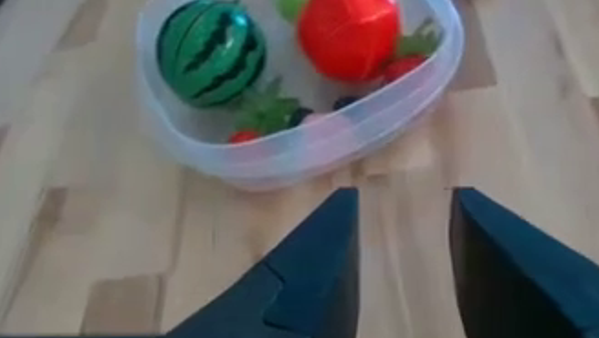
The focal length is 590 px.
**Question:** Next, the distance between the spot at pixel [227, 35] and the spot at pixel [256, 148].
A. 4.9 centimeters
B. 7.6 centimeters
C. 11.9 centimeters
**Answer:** B.

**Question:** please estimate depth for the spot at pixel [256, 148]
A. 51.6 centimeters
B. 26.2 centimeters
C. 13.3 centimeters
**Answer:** B.

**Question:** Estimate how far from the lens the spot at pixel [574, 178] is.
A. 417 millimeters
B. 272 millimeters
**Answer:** B.

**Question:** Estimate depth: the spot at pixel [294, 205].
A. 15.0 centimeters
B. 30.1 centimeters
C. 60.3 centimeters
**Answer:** B.

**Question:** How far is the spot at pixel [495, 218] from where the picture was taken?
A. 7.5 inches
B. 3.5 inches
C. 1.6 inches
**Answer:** B.

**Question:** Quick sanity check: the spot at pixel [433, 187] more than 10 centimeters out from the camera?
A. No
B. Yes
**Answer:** B.

